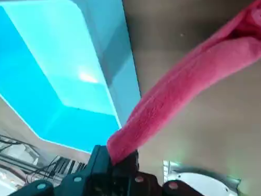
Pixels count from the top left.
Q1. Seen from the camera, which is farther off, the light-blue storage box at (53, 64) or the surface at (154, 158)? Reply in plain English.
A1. The surface at (154, 158) is deeper.

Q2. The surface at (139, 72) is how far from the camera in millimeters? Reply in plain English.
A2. 341 mm.

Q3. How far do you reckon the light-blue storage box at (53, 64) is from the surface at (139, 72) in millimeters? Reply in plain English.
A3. Somewhere around 185 mm.

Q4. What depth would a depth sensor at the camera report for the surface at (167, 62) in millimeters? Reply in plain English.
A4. Looks like 304 mm.

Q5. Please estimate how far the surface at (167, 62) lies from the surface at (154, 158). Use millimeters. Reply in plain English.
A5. Around 356 mm.

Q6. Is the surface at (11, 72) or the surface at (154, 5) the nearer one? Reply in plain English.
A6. The surface at (154, 5) is closer to the camera.

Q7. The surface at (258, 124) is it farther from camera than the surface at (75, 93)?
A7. No.

